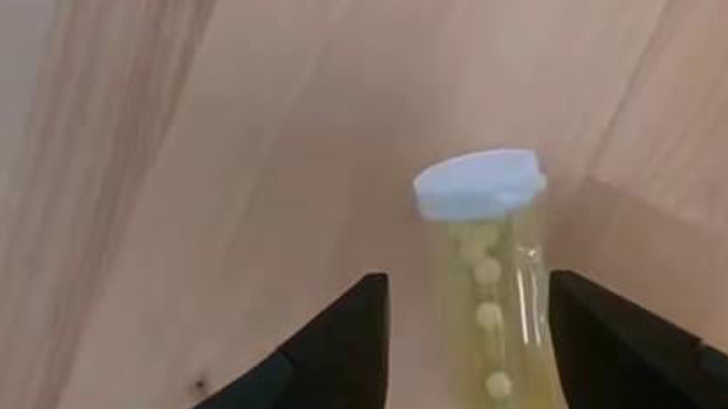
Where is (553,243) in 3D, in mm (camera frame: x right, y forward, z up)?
(46, 135, -9)

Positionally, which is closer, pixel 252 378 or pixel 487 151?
pixel 252 378

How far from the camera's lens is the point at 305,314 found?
0.14 m

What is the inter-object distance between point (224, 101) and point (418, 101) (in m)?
0.04

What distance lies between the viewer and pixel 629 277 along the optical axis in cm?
13.6

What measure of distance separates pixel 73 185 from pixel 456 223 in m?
0.09

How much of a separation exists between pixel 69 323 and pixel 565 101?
0.413 ft

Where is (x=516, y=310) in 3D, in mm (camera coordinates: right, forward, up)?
(37, 135, -26)

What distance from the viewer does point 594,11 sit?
0.13 metres

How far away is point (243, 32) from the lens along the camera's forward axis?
12.9 centimetres

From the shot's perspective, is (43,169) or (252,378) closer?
(252,378)

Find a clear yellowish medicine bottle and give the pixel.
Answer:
(486, 301)

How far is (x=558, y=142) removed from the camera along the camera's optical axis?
0.431ft

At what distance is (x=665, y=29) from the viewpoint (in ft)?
0.42

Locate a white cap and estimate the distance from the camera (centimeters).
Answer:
[477,181], 12.9 centimeters

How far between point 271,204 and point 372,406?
5.8cm

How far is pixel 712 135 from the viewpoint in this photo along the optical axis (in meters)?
0.13

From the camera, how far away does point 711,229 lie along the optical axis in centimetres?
13.4
